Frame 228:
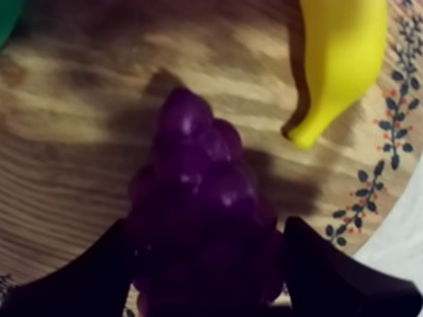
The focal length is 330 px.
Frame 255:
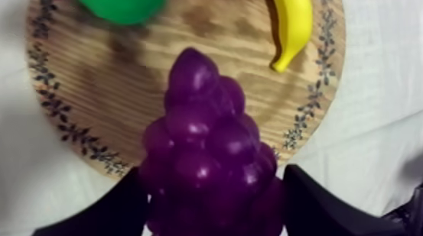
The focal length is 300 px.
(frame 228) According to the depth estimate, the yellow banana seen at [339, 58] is 111 mm from the camera.
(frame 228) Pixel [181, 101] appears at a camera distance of 112 mm.
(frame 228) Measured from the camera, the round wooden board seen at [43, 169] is 145 mm away.
